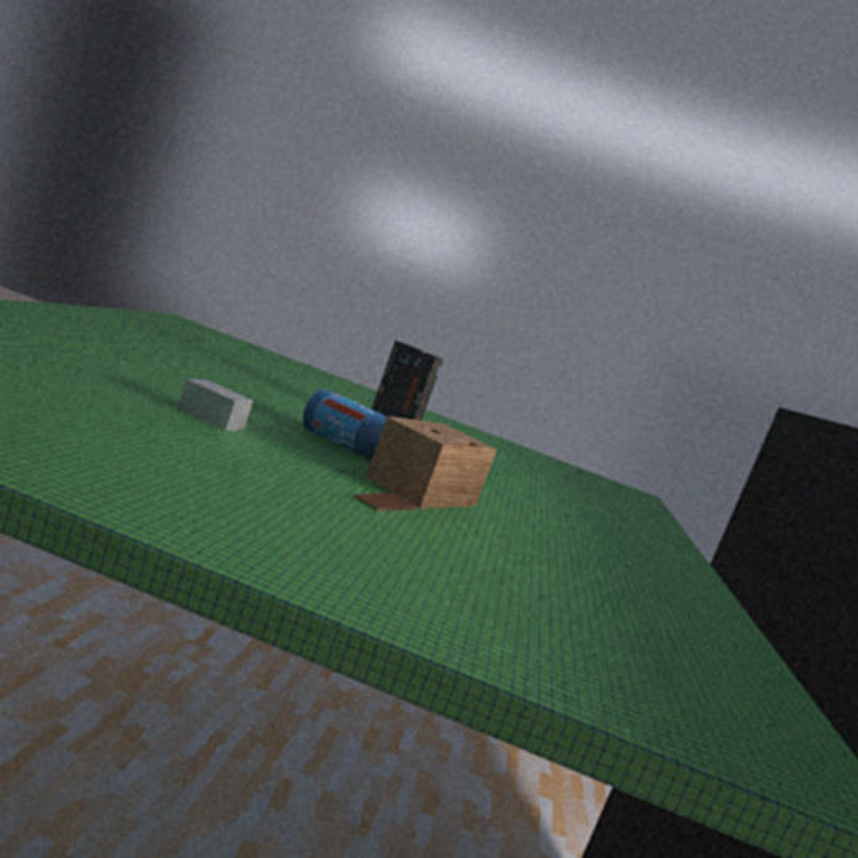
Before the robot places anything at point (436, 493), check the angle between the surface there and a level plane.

90 deg.

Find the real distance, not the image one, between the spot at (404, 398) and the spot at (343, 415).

16.9 centimetres.

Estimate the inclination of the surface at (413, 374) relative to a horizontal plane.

90 deg.

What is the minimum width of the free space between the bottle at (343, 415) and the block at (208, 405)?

9.3 centimetres.

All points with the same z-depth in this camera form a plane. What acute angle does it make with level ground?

81 deg.

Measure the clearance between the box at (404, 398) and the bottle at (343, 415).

10.9 centimetres.

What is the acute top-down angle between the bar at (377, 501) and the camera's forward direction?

34 deg.

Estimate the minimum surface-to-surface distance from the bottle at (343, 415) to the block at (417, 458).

1.4 centimetres.

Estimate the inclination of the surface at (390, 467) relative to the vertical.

0 deg.

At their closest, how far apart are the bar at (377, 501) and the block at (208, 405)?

16.8 centimetres.

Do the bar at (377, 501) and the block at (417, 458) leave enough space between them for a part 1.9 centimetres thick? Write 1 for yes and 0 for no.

0

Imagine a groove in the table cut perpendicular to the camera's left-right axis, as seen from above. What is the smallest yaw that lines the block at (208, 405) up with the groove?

72 deg.

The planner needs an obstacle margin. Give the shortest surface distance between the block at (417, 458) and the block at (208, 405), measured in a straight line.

14.2 centimetres.

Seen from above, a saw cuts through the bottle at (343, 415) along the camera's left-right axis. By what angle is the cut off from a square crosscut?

65 deg.

